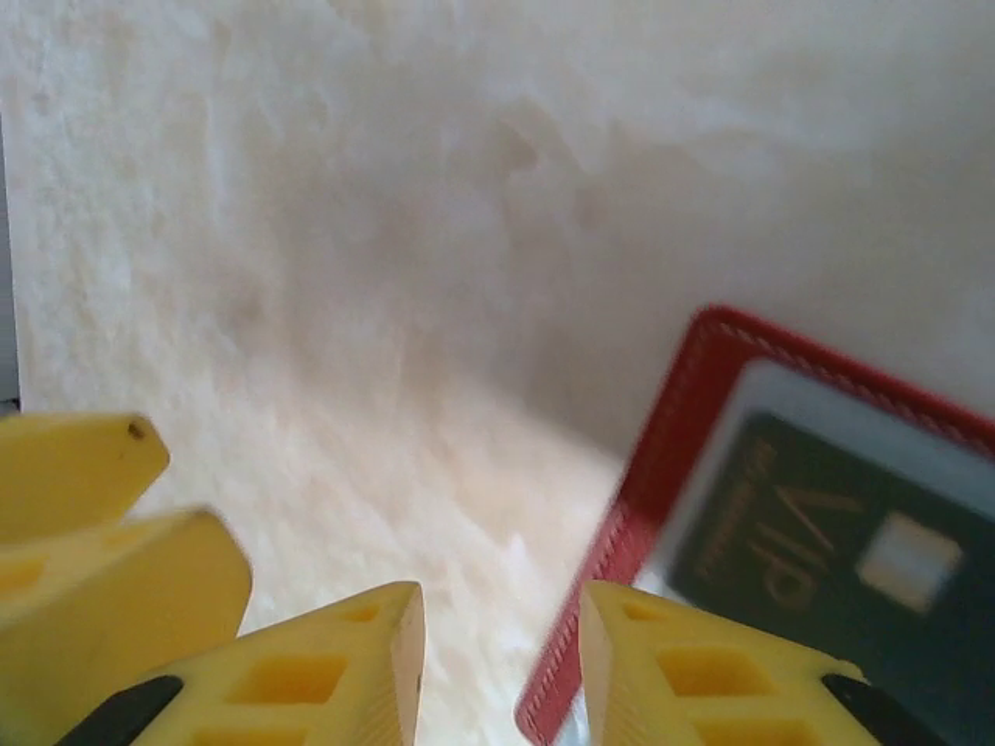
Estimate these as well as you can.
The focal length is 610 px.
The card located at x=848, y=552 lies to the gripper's right.
